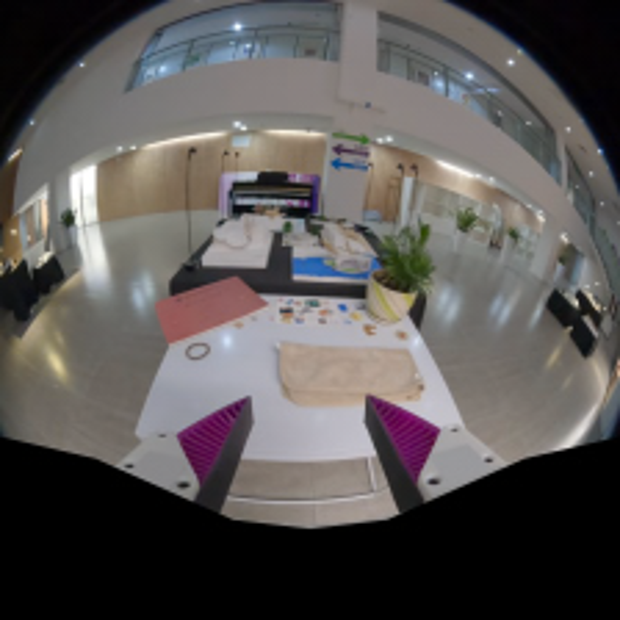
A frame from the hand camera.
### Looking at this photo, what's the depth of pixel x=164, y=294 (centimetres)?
That's 236.3 centimetres.

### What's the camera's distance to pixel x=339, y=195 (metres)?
It's 3.517 metres away.

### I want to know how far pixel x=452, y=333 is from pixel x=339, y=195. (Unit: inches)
I get 104.2 inches.

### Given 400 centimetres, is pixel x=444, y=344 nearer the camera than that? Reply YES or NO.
YES

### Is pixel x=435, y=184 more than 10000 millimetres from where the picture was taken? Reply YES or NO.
NO

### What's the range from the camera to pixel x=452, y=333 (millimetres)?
Close to 2176 millimetres.

